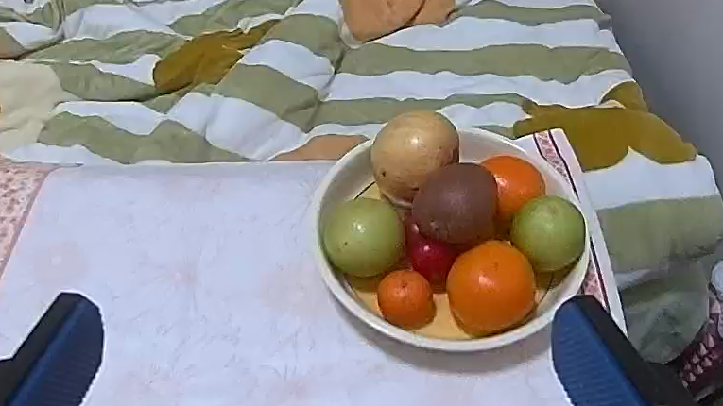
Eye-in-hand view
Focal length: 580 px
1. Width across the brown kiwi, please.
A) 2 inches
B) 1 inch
A) 2 inches
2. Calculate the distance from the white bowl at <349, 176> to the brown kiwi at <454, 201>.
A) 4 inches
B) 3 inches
A) 4 inches
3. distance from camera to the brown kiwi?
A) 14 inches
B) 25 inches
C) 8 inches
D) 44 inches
A) 14 inches
